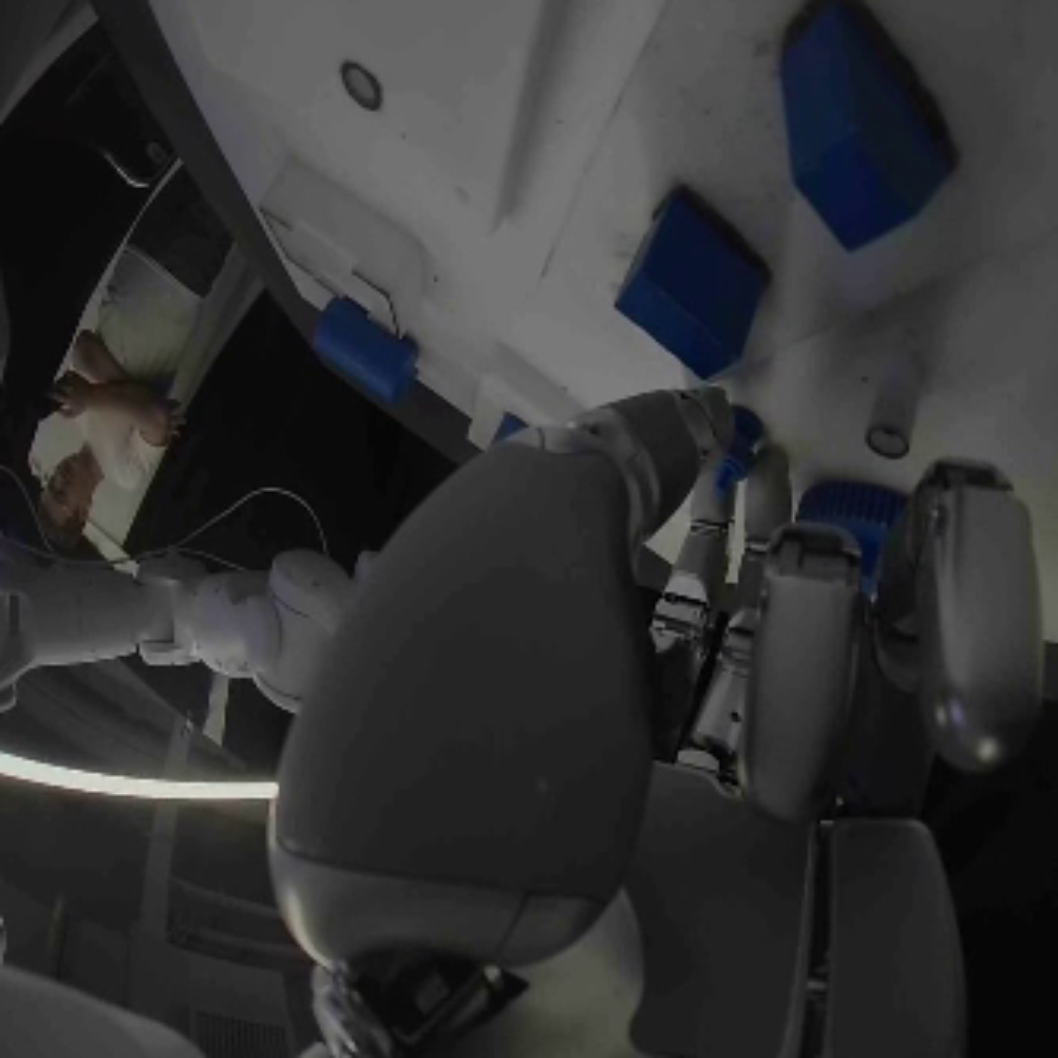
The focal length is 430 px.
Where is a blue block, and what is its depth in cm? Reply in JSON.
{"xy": [695, 283], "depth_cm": 6.7}
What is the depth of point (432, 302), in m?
0.18
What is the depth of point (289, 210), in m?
0.13
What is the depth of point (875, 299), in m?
0.06
